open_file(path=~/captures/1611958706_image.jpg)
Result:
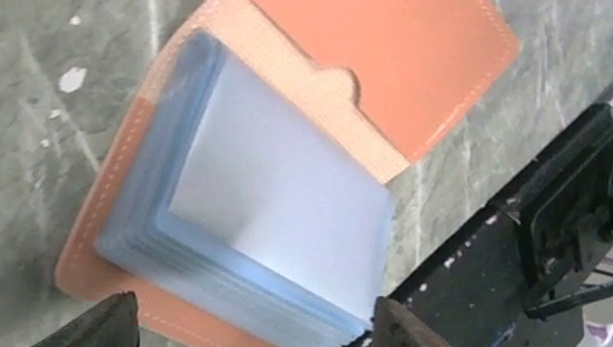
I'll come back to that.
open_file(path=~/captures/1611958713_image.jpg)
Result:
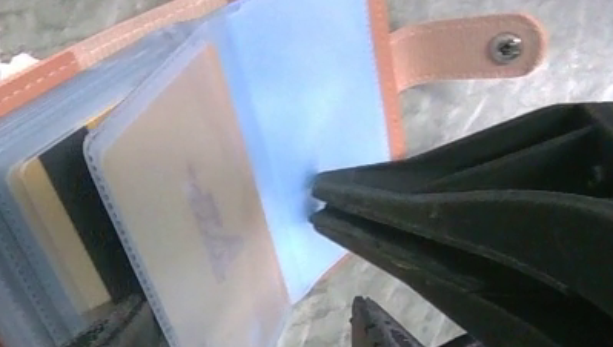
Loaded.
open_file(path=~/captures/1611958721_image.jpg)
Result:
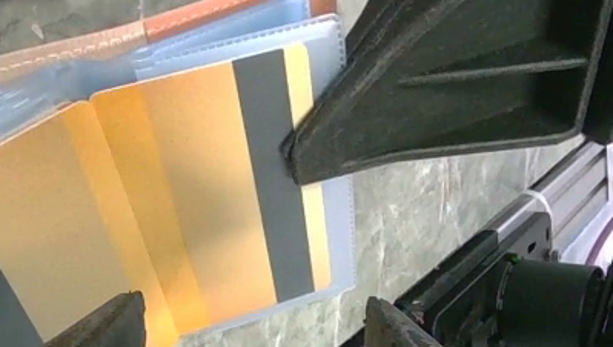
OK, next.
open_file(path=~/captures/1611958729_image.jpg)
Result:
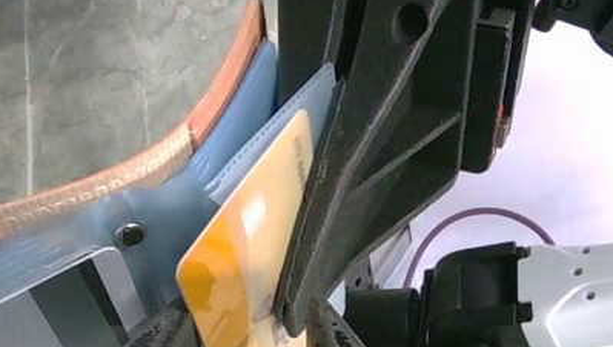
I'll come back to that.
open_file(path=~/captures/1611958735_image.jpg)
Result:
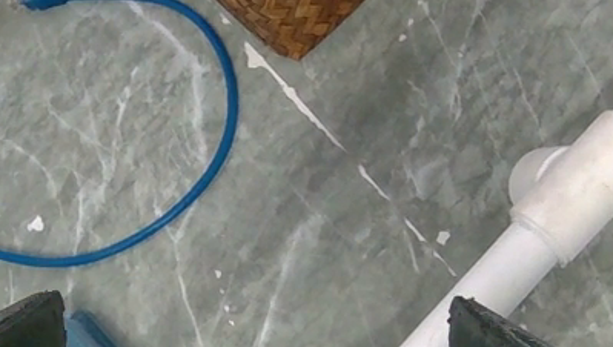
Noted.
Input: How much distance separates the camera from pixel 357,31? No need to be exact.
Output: 41 cm.
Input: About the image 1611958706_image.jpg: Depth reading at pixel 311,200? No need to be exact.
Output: 21 cm.
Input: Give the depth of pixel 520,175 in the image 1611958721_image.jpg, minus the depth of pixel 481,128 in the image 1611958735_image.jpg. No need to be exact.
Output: 13 cm.
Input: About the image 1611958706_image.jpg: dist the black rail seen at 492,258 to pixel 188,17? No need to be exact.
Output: 20 cm.
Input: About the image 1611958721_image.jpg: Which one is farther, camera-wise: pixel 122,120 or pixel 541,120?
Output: Pixel 541,120.
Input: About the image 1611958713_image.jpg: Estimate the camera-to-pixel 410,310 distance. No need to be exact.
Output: 29 cm.
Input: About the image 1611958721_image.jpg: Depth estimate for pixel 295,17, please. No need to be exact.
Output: 18 cm.
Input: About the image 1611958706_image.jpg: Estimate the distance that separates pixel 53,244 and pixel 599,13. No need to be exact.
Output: 33 cm.
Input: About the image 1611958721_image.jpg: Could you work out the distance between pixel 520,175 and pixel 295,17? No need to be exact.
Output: 36 cm.
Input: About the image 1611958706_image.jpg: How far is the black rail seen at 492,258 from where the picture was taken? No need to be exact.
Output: 33 cm.
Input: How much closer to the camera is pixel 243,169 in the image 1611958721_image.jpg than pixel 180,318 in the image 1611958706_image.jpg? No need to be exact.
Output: 3 cm.
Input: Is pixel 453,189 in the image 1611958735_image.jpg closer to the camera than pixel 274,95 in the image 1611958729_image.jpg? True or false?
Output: False.
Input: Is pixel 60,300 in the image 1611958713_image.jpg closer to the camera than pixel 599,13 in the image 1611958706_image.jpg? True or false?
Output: True.
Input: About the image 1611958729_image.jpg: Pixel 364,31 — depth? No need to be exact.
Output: 16 cm.
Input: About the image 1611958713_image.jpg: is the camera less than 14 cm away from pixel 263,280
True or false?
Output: False.
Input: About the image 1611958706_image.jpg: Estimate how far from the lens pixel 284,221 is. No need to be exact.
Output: 20 cm.
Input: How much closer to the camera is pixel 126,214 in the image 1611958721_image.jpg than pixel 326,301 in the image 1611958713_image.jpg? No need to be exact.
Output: 7 cm.
